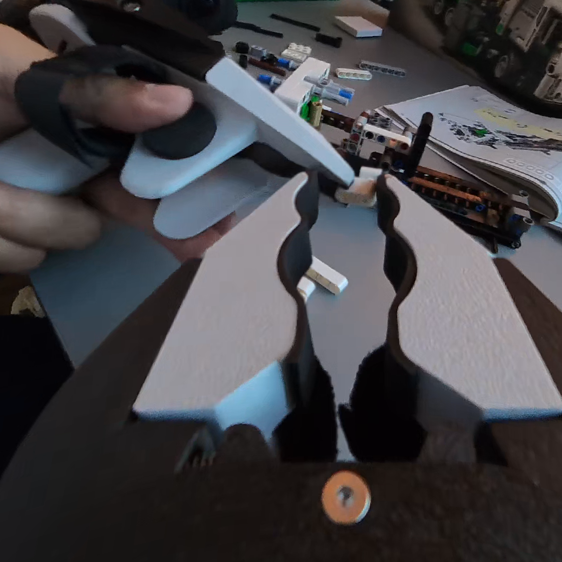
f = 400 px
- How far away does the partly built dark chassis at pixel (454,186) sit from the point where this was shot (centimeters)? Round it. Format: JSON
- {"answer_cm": 27}
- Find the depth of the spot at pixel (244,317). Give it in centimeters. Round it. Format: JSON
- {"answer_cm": 8}
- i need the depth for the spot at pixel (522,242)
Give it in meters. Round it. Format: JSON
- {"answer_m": 0.27}
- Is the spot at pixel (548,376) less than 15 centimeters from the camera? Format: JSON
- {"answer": true}
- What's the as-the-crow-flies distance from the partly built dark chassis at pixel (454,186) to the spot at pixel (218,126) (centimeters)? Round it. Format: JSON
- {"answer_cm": 19}
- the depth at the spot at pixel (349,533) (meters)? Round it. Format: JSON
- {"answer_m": 0.05}
